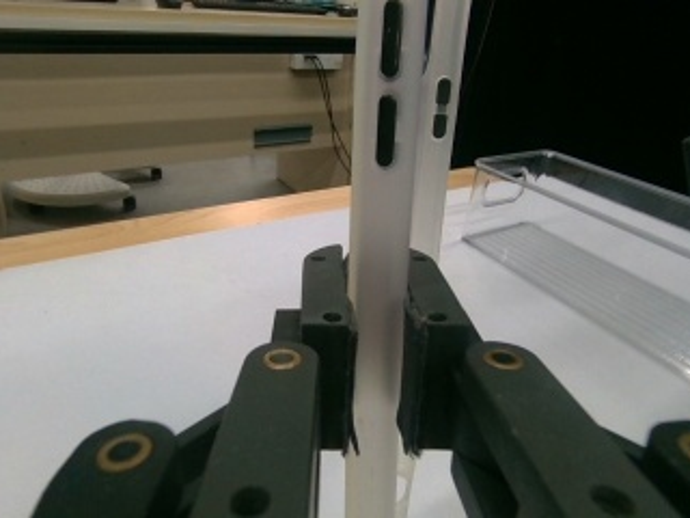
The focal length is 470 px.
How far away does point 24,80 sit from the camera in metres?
1.102

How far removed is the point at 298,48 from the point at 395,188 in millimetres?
1166

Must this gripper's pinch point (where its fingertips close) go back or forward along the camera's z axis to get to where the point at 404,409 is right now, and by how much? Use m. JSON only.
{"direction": "back", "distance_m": 0.031}

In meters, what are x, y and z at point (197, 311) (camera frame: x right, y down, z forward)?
(-0.098, 0.035, 0.305)

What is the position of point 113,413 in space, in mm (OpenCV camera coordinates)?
(-116, 77, 227)

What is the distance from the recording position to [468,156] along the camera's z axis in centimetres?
141.6

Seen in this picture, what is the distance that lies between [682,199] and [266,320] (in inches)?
12.41

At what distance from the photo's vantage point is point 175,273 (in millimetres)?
344

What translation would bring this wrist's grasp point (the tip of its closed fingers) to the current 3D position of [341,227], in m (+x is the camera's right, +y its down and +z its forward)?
(-0.007, -0.036, 0.321)

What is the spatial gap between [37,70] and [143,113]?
267 mm

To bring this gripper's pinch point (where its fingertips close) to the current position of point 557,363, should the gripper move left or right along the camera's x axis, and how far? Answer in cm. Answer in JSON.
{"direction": "right", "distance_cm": 12.7}

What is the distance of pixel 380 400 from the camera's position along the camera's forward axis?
0.086 meters

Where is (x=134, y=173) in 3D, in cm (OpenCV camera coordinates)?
(-92.6, -37.5, 200.3)

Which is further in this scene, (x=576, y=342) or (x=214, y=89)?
(x=214, y=89)

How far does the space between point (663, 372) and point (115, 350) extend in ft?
1.081

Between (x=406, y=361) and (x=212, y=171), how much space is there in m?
2.314

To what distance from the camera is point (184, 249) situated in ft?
1.228

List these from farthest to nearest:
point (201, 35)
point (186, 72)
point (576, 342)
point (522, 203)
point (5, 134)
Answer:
point (186, 72), point (5, 134), point (201, 35), point (522, 203), point (576, 342)

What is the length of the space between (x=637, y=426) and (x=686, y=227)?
0.594 feet

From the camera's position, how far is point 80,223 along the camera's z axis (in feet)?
5.427

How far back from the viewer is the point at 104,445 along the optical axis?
54 millimetres

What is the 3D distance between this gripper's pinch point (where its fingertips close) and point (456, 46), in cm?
6.6

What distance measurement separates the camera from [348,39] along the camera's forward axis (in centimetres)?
118.3

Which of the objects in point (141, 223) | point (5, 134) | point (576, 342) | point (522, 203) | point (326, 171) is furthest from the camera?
point (326, 171)

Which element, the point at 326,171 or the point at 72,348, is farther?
the point at 326,171

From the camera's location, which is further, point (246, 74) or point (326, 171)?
point (326, 171)

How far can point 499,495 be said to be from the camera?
6.7 centimetres
